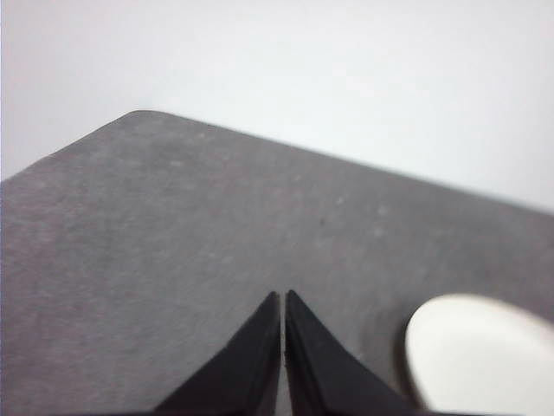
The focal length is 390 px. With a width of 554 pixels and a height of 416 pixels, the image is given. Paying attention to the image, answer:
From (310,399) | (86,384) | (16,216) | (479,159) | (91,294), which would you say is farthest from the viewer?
(479,159)

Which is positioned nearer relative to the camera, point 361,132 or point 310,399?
point 310,399

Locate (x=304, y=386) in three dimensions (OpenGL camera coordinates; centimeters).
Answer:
(0.4, -3.8, -8.3)

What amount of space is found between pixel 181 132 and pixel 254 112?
0.13 meters

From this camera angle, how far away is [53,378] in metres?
0.23

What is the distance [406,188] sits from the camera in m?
0.68

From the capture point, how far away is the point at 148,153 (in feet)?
1.79

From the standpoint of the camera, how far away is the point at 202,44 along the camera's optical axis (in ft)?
2.14

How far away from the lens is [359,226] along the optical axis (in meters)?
0.51

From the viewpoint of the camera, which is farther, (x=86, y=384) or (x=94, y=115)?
(x=94, y=115)

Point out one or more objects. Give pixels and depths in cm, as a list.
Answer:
- white plate (480, 355): 34.3 cm

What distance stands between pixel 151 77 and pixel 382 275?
1.689 feet

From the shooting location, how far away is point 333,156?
0.73 metres

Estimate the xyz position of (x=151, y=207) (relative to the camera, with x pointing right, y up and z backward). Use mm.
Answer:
(-141, 1, -420)

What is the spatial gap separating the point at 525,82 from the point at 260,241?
0.55 m

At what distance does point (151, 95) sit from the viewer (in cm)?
69.1

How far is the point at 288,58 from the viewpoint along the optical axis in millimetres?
658

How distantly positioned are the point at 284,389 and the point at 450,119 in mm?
586
